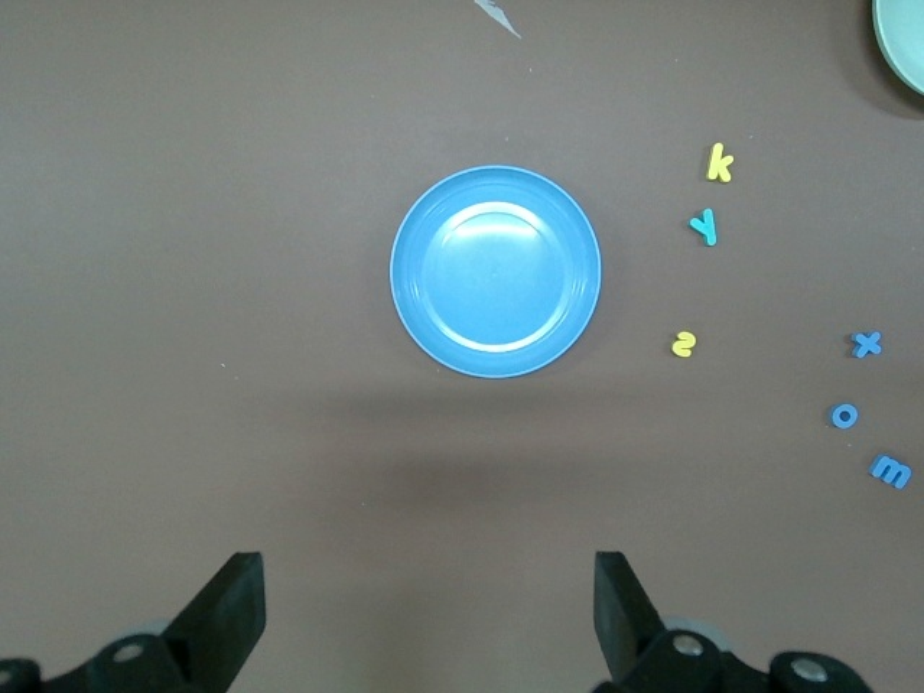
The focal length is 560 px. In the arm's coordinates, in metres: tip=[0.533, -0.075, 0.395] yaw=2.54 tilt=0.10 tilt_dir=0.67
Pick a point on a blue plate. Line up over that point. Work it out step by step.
Blue plate: pixel (495, 253)
Going straight down, the gripper lands at: (467, 344)
Offset right in the image ≈ 0.029 m
Offset up in the image ≈ 0.088 m
Image right, in the arm's axes = (cos(yaw), sin(yaw)) = (cos(2.54), sin(2.54)) = (-0.824, 0.566)
Image up, in the arm's axes = (-sin(yaw), cos(yaw)) = (-0.566, -0.824)
Move = offset right · image right + offset up · image up = 0.029 · (-0.824, 0.566) + 0.088 · (-0.566, -0.824) = (-0.074, -0.056) m
Target = tip + move = (0.533, -0.075) + (-0.074, -0.056) = (0.459, -0.131) m
Distance to move = √((-0.074)² + (-0.056)²) = 0.093 m
Lined up already (within 0.02 m)? 0.093 ≥ 0.02, so no
